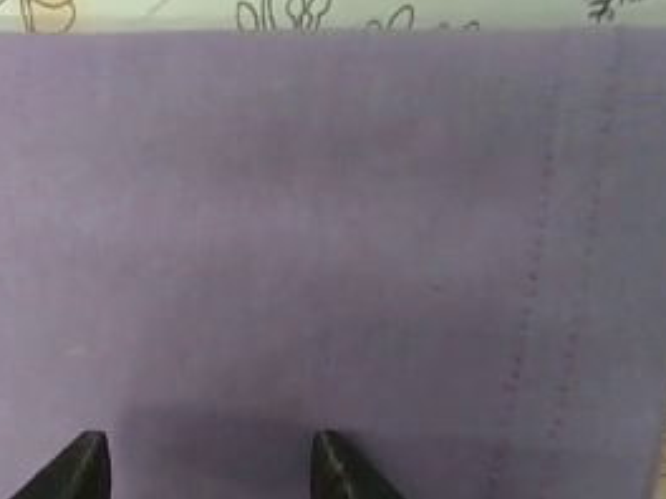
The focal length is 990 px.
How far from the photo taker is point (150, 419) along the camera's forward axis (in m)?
0.157

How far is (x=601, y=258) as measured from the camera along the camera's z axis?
0.140 metres

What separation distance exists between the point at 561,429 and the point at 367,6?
66 mm

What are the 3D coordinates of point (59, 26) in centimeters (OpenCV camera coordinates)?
(-4.3, -3.5, 15.5)

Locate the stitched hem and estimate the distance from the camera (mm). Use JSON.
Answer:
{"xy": [596, 293], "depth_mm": 140}

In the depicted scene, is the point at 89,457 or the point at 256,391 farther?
the point at 256,391

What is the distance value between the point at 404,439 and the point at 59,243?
6.3 centimetres

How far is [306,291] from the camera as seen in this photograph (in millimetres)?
149

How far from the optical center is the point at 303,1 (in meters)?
0.146

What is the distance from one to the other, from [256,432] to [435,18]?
0.218ft

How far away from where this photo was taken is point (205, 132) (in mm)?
150

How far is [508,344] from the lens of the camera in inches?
5.65

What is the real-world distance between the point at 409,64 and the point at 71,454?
71 mm

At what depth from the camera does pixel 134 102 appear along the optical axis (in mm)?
152

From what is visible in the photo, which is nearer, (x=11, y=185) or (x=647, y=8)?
(x=647, y=8)

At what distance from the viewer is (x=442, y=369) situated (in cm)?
14.6

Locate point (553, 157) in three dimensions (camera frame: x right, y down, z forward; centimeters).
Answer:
(2.9, -1.2, 14.0)
